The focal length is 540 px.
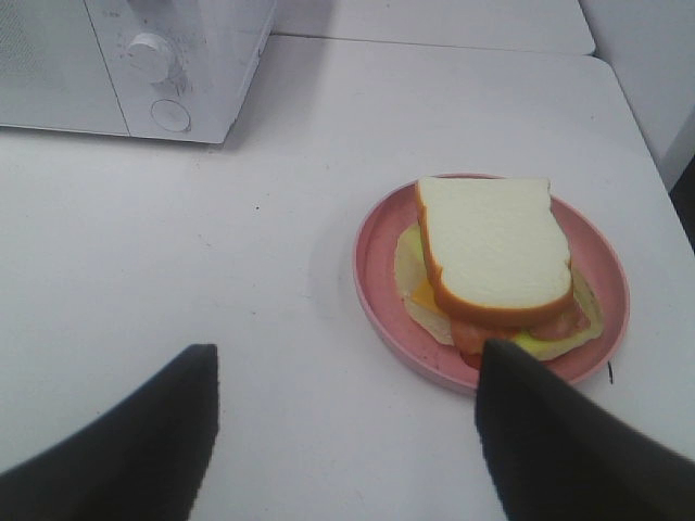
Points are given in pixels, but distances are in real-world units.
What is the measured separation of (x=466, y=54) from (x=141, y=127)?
1.312ft

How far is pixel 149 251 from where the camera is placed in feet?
1.505

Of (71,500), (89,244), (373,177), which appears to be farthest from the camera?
(373,177)

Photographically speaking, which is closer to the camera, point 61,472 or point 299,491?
point 61,472

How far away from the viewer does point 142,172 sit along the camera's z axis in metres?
0.521

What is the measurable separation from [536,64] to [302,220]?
1.263 feet

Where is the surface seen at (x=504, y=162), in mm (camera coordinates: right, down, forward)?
(158, -79, 549)

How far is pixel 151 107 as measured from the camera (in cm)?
49.7

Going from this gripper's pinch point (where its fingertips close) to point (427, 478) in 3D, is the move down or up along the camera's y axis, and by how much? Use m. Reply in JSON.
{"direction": "down", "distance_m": 0.120}

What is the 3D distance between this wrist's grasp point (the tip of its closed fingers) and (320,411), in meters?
0.267

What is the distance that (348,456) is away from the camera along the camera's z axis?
353 millimetres

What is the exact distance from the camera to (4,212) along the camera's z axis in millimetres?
483

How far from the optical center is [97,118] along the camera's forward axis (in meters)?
0.513

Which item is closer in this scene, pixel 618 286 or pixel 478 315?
pixel 478 315

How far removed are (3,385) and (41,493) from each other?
1.242ft

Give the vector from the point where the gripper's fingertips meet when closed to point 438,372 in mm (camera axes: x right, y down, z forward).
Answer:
(61, 58, 247)

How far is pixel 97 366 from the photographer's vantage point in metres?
0.390

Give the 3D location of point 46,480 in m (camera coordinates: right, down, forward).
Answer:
(-0.037, 0.030, 0.068)

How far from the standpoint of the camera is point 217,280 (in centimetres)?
44.1

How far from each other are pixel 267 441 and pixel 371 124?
349 mm

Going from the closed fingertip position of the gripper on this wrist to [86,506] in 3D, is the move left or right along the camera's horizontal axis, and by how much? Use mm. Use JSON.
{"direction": "left", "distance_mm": 30}

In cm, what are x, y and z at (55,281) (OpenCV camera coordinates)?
(-23.2, 3.3, 43.6)

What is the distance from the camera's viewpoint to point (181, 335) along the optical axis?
1.336 ft

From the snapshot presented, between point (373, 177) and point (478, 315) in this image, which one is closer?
point (478, 315)

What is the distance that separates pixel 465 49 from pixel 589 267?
1.194 ft

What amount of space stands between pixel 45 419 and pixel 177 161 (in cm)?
26.1

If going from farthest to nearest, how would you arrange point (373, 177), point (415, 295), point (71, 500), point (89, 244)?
point (373, 177) → point (89, 244) → point (415, 295) → point (71, 500)
